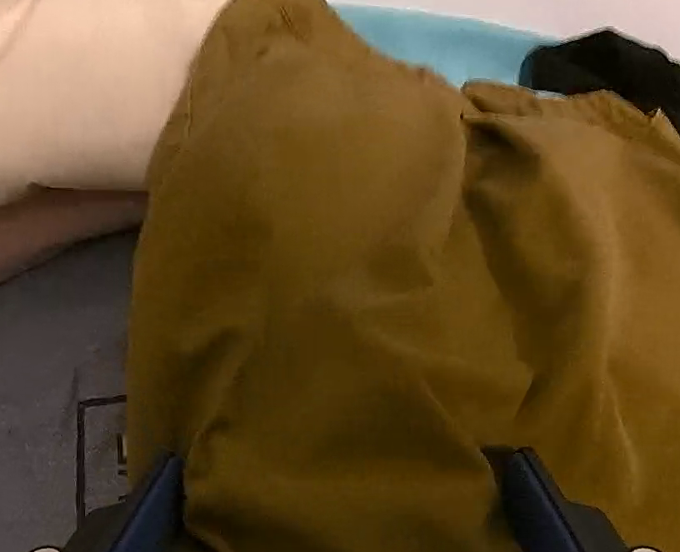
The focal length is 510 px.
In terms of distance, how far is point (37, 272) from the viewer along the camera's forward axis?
0.188 meters

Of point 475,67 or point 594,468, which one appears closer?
point 594,468

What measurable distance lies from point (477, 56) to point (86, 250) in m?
0.361

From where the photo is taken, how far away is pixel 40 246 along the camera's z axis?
183mm

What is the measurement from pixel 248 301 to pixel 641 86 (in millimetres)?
384

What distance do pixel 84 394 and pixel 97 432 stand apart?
16 millimetres

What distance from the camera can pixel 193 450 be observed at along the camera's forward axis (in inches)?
3.96

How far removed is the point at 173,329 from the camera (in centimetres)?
11.3

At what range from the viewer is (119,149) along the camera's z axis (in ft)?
0.576

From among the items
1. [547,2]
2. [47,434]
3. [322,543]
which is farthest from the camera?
[547,2]

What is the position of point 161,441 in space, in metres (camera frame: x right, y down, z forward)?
(-0.041, 0.037, 0.107)

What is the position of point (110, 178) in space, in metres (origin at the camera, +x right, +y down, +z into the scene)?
(-0.086, -0.038, 0.177)

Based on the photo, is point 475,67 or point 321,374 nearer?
point 321,374

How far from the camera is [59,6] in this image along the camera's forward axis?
0.185 metres

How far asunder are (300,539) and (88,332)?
12.0cm

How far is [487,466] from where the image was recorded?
0.321 ft

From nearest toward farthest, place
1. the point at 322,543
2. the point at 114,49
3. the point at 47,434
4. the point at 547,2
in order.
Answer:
the point at 322,543
the point at 47,434
the point at 114,49
the point at 547,2

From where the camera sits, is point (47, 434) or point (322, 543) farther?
point (47, 434)

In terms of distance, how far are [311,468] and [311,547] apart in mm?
16

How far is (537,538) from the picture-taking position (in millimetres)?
81

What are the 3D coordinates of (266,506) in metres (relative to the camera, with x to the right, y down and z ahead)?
(-0.015, 0.045, 0.092)

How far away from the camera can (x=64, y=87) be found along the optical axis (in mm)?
167
